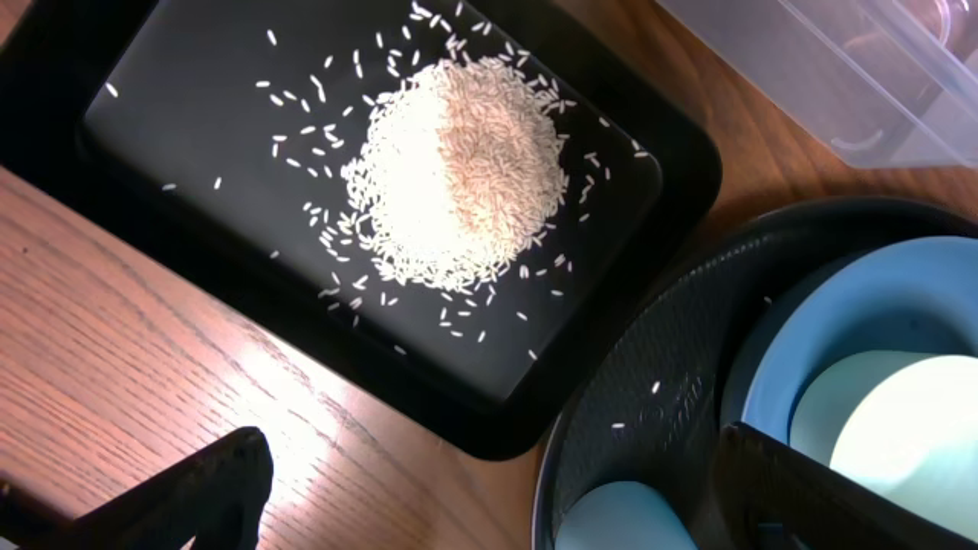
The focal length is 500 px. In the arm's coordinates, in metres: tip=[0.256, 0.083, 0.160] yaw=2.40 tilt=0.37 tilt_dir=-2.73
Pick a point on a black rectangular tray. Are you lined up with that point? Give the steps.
Black rectangular tray: pixel (66, 46)
Where the gripper would land: (442, 301)
Offset right in the picture ≈ -0.162 m
Offset up in the picture ≈ 0.116 m
Picture right, in the arm's axes = (cos(yaw), sin(yaw)) = (cos(2.40), sin(2.40)) = (-0.737, 0.675)
Picture up, in the arm's axes = (-sin(yaw), cos(yaw)) = (-0.675, -0.737)
Move = offset right · picture right + offset up · picture up = -0.162 · (-0.737, 0.675) + 0.116 · (-0.675, -0.737) = (0.041, -0.195) m
New position = tip + move = (0.256, 0.083) + (0.041, -0.195) = (0.297, -0.112) m
Distance to move = √(0.041² + (-0.195)²) = 0.199 m
Lined up (within 0.02 m)? 0.199 ≥ 0.02, so no
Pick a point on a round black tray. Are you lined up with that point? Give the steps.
Round black tray: pixel (670, 358)
Where the gripper would land: (442, 301)
Offset right in the picture ≈ 0.127 m
Offset up in the picture ≈ -0.034 m
Picture right, in the arm's axes = (cos(yaw), sin(yaw)) = (cos(2.40), sin(2.40)) = (-0.737, 0.675)
Picture up, in the arm's axes = (-sin(yaw), cos(yaw)) = (-0.675, -0.737)
Move = offset right · picture right + offset up · picture up = 0.127 · (-0.737, 0.675) + (-0.034) · (-0.675, -0.737) = (-0.071, 0.111) m
New position = tip + move = (0.256, 0.083) + (-0.071, 0.111) = (0.185, 0.194) m
Distance to move = √((-0.071)² + 0.111²) = 0.132 m
Lined up (within 0.02 m)? 0.132 ≥ 0.02, so no
